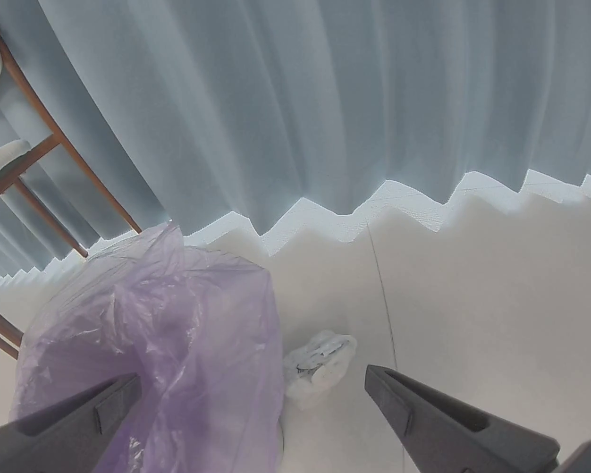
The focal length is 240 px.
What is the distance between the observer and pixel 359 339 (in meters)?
0.340

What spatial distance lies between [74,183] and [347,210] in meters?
0.722

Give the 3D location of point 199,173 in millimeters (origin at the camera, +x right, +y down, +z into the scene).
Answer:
(-211, -144, 515)

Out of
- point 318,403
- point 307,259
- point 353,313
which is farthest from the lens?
point 307,259

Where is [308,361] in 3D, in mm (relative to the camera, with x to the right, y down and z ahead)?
(17, 138, 251)

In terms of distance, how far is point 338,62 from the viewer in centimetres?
30.5

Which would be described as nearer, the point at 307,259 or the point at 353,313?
the point at 353,313

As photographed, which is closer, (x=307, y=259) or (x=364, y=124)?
(x=364, y=124)

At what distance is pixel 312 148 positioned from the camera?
0.452 meters

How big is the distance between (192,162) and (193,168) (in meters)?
0.015

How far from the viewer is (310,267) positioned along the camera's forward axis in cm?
44.5

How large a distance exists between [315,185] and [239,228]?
8.15 inches

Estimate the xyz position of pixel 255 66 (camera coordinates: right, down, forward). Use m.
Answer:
(-0.056, -0.274, 0.346)

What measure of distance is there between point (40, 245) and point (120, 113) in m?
0.710

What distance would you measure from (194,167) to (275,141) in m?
0.201

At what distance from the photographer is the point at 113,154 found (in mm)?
456

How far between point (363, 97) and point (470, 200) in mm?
305

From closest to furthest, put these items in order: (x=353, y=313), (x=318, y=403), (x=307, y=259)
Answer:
(x=318, y=403) < (x=353, y=313) < (x=307, y=259)

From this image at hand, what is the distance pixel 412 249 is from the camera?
415 mm

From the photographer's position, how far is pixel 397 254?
0.417m

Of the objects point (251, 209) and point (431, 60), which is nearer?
point (431, 60)

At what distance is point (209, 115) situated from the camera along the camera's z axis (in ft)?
1.139

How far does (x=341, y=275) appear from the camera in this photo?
1.366 ft
